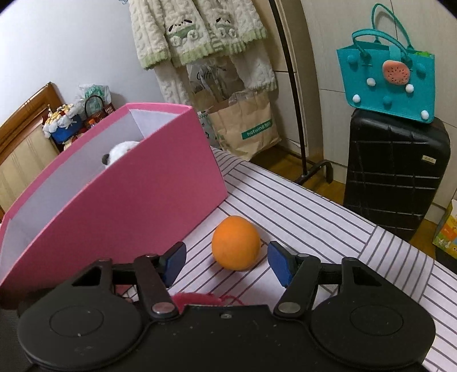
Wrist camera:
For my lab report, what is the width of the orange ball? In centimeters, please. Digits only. 3.8
